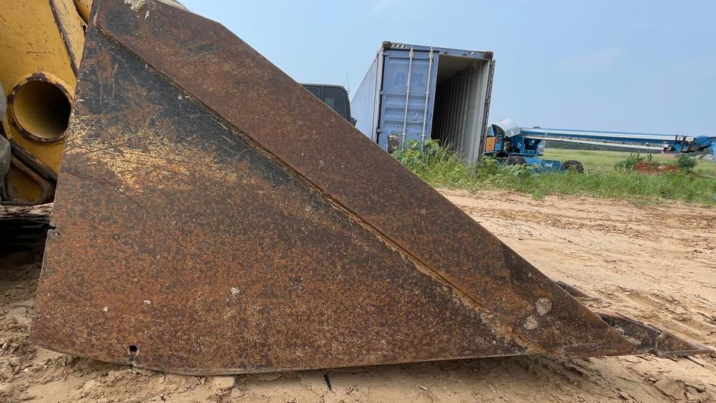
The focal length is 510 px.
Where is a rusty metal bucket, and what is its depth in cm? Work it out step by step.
Location: (266, 226)
Edges: (67, 143), (700, 348)
Size in the image = sqrt((700 - 67)^2 + (348 - 143)^2) = 665 px
Real size ≈ 145.0 cm
Distance = focal length * real size / size in the image = 510 * 145.0 / 665 = 111.2 cm
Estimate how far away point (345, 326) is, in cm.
111.8
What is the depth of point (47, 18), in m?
1.261
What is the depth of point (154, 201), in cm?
108.9
